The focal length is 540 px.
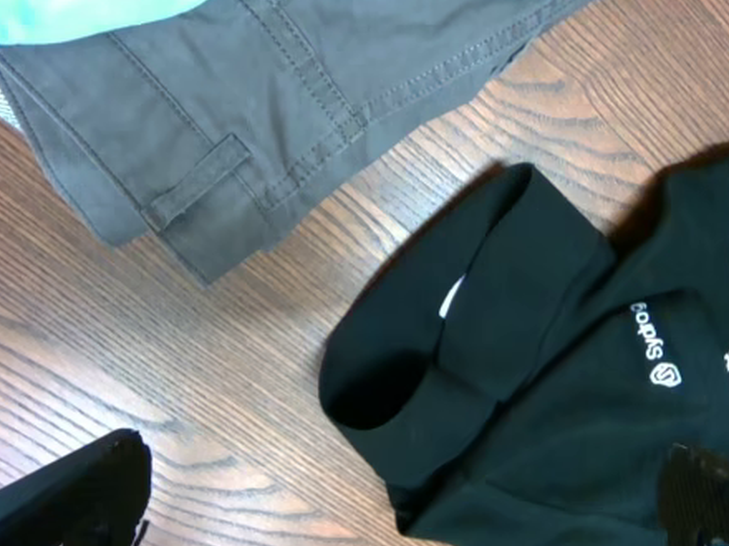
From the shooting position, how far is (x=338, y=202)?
0.292 metres

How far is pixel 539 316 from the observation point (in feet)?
0.958

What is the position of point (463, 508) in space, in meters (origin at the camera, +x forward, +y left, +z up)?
(0.304, -0.057, -0.135)

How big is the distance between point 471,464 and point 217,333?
0.516 ft

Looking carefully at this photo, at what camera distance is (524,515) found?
1.004 feet

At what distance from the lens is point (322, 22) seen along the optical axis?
22.1 centimetres

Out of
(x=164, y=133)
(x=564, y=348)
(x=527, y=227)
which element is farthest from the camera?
(x=564, y=348)

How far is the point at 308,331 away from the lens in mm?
303

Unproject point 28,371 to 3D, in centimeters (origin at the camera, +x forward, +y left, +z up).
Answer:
(29.3, 17.3, -5.1)

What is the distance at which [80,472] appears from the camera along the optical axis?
3.14 inches

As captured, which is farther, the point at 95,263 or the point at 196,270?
the point at 95,263

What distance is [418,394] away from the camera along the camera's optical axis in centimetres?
26.9

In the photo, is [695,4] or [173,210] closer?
[173,210]

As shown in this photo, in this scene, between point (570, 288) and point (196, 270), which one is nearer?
point (196, 270)

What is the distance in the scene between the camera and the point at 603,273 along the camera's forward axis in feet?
0.972

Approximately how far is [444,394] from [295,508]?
0.120m

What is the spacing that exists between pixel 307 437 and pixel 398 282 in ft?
0.348

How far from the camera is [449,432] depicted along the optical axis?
11.13 inches

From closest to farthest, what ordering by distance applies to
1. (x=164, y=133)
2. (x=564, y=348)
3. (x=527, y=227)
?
(x=164, y=133)
(x=527, y=227)
(x=564, y=348)

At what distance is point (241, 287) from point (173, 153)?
9.6 centimetres

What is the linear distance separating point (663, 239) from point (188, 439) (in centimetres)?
29.2

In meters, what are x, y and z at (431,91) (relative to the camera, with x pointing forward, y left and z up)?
(0.231, -0.029, 0.078)

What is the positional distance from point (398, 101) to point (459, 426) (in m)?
0.169
